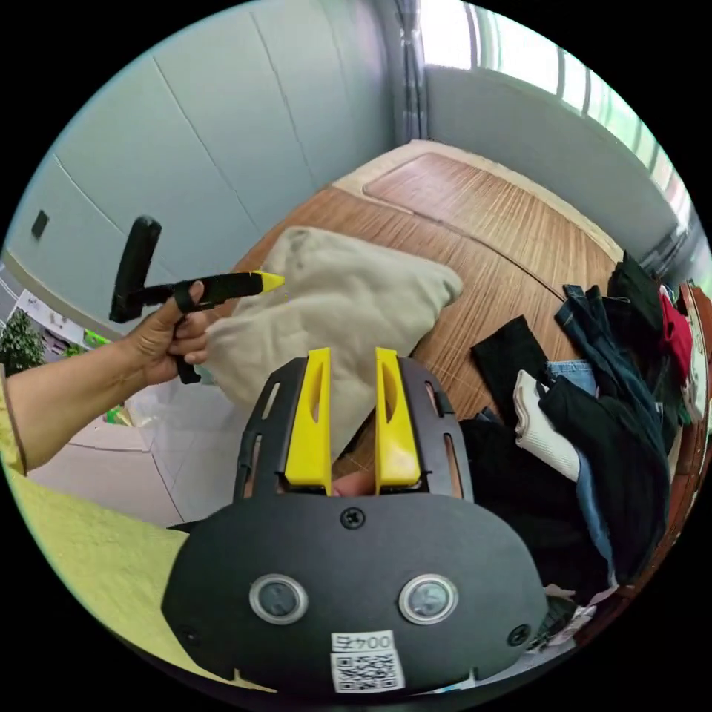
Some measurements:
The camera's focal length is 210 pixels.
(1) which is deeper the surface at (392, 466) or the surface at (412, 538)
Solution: The surface at (392, 466)
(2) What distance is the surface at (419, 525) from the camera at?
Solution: About 4.2 centimeters
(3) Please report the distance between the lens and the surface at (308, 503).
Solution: About 4.7 centimeters
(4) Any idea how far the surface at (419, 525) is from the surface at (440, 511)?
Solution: About 0.7 centimeters
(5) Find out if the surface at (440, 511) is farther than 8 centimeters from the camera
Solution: No
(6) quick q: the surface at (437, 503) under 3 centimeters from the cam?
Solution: No
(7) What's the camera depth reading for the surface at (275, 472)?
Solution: About 6.1 centimeters
